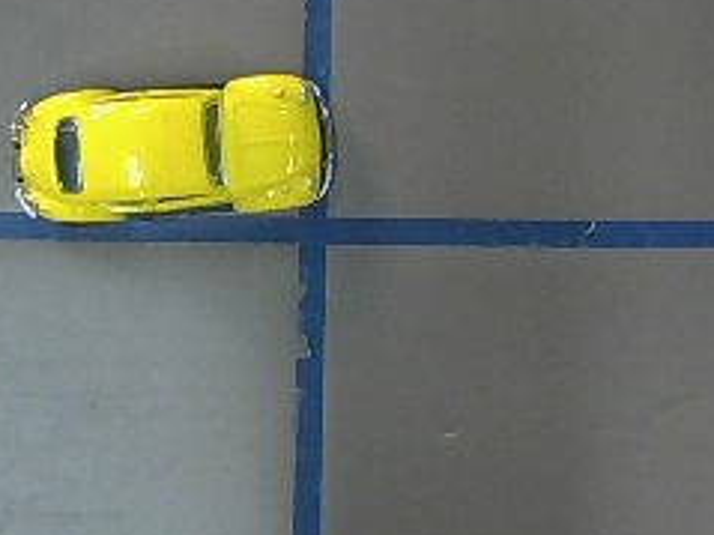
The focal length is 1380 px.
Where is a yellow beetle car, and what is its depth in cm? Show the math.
Location: (106, 156)
Endpoints: (17, 160), (333, 139)
Span in pixels = √((333 - 17)² + (160 - 139)²) = 317 px
Actual span ≈ 11.1 cm
Distance from the camera = focal length · actual span / span in pixels = 1380 · 11.1 / 317 = 48.3 cm
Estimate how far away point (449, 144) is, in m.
0.505
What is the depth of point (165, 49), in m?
0.504
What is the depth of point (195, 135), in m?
0.466
